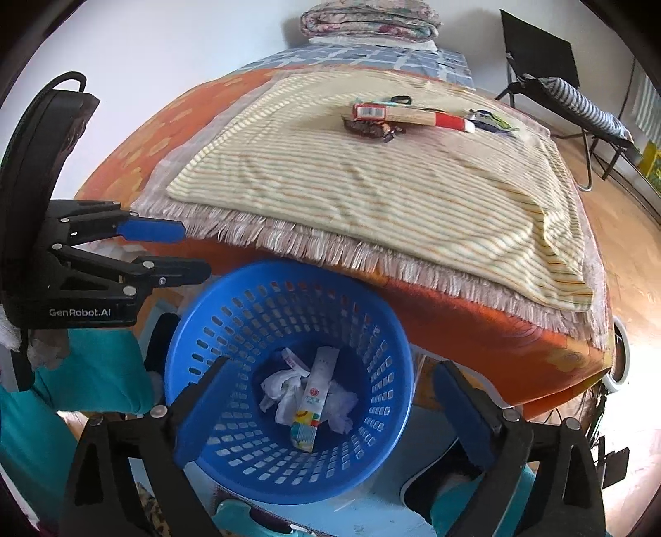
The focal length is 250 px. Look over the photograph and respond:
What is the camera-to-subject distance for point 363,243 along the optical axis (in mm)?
212

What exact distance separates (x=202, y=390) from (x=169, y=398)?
0.187 meters

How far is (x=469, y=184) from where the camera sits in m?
0.234

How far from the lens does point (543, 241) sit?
19.8 cm

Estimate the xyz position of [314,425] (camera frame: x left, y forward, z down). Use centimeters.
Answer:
(2.9, 36.2, 22.0)

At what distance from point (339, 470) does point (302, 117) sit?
1.478ft

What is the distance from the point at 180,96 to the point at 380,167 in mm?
923

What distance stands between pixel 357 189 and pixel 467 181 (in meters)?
0.127

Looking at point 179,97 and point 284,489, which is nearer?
point 284,489

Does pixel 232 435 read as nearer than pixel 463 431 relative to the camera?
No

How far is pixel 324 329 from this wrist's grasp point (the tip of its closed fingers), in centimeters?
28.4

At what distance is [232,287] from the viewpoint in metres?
0.278

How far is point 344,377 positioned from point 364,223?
0.297 metres

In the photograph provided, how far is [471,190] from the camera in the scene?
230 millimetres

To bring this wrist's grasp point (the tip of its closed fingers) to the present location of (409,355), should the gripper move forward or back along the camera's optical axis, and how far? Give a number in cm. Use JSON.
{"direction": "forward", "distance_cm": 8.4}

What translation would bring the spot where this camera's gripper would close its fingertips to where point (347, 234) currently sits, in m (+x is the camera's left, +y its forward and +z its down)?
(-0.012, 0.085, -0.082)

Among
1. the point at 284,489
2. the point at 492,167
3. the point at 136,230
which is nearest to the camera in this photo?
the point at 136,230

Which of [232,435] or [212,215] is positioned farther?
[232,435]

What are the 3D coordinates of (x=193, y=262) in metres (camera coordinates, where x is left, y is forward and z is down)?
(0.088, 0.143, -0.016)

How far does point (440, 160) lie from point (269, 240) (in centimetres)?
21.6

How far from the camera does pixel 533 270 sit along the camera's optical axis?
18.9 centimetres

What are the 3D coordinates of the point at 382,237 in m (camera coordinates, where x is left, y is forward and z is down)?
(-0.042, 0.207, -0.042)

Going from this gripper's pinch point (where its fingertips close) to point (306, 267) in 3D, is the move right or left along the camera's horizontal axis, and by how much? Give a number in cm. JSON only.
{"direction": "left", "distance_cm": 2.9}

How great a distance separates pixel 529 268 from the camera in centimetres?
19.1

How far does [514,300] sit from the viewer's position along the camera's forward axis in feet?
0.594

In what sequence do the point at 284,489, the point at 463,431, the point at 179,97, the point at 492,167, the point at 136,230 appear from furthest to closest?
the point at 179,97 → the point at 492,167 → the point at 284,489 → the point at 136,230 → the point at 463,431

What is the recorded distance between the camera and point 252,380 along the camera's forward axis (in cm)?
41.0
